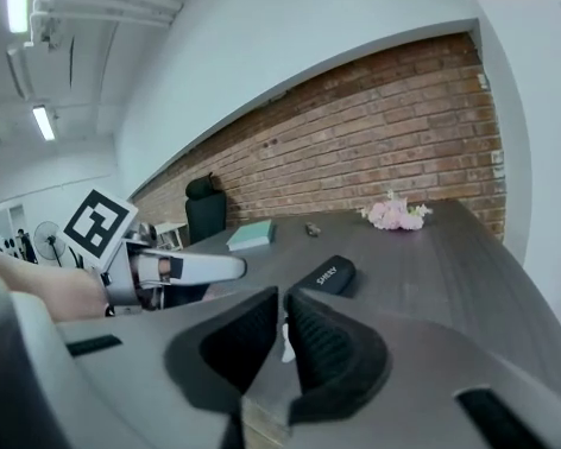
**Question:** How far from the camera would you say pixel (166, 236) is in feet? Answer in JSON.
**Answer:** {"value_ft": 6.0}

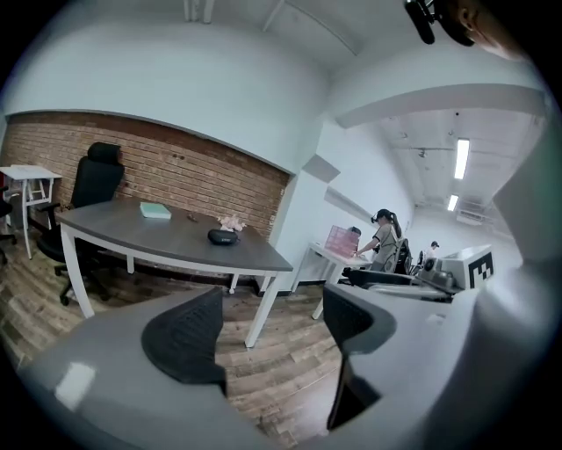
**Question:** How far from the camera would you say pixel (335, 163) is in feet? Answer in JSON.
**Answer:** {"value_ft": 4.1}

